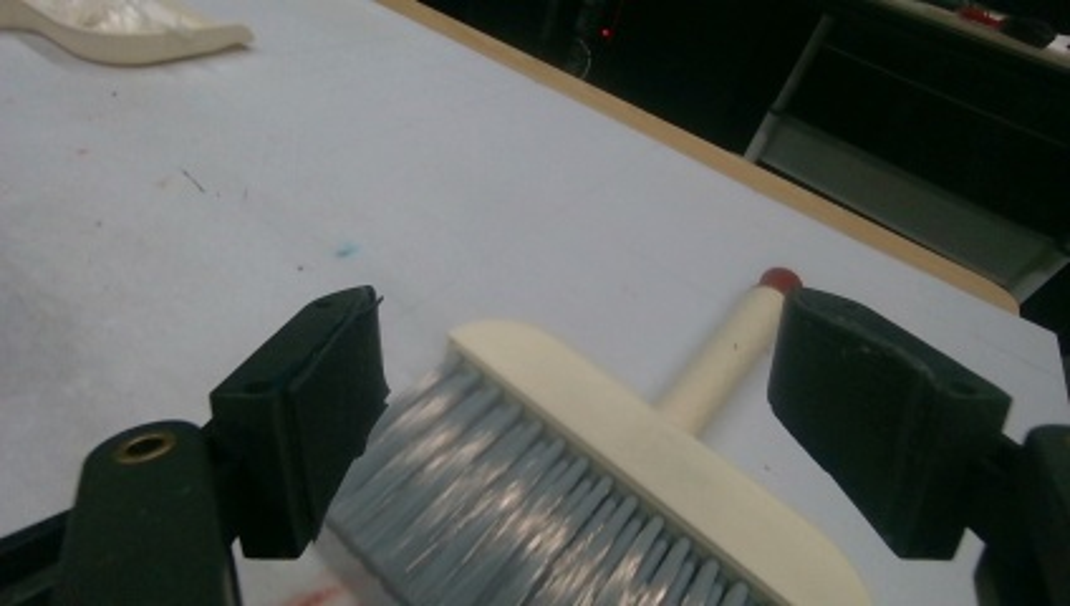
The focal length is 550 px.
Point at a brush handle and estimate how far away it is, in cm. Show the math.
Position in the image: (738, 344)
Endpoints: (715, 333), (754, 365)
Span in pixels = √((754 - 715)² + (365 - 333)²) = 50 px
True span ≈ 2.3 cm
Distance from the camera = focal length × true span / span in pixels = 550 × 2.3 / 50 = 25.3 cm
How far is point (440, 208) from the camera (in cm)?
29.4
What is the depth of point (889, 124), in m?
1.370
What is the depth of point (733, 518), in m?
0.170
